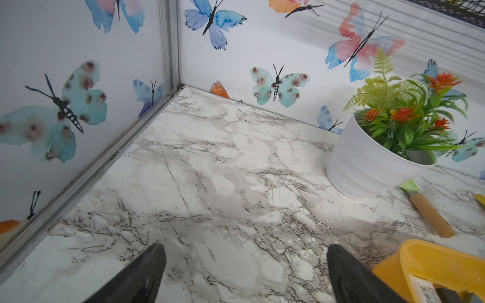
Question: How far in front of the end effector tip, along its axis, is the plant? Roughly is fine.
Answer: 16 cm

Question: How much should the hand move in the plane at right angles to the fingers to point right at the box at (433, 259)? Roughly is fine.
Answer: right: 25 cm, then down: 13 cm

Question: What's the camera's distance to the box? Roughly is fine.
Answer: 22 cm

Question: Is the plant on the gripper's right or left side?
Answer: right

